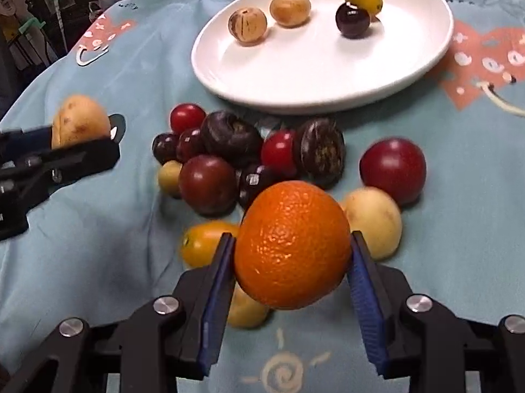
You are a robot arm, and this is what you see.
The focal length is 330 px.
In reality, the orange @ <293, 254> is 3.6 cm wide.
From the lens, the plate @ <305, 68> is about 29.8 cm away.
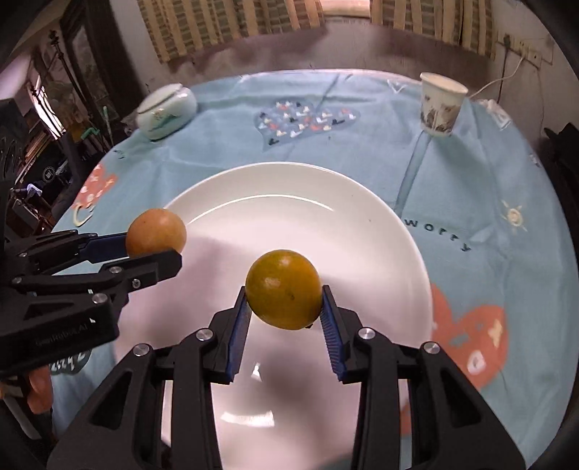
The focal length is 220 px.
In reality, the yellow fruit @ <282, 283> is 3.7 cm wide.
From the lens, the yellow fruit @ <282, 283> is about 9.8 cm away.
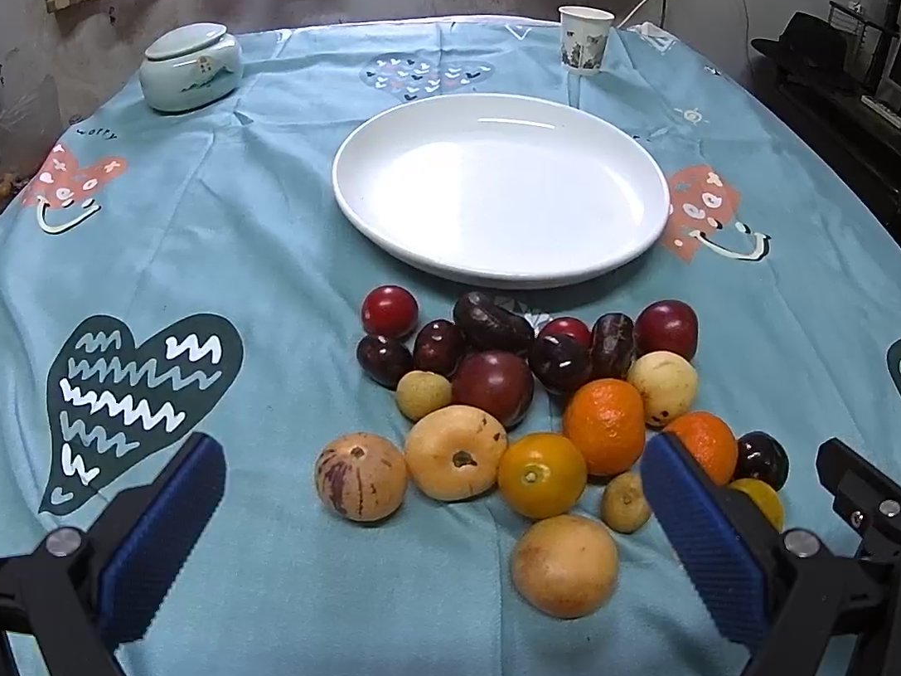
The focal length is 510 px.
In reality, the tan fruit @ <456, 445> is 4.5 cm wide.
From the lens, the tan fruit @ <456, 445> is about 21.5 cm away.
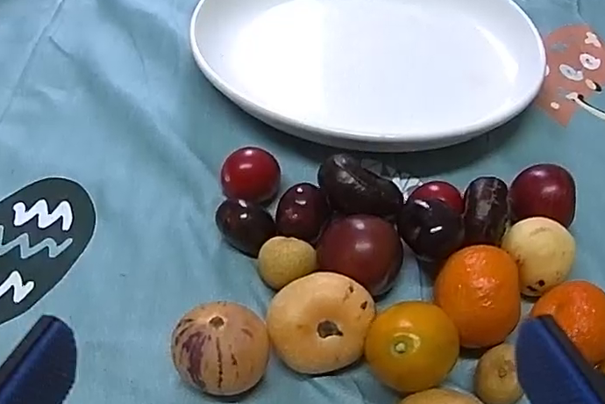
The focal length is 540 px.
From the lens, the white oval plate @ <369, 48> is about 39.6 cm away.
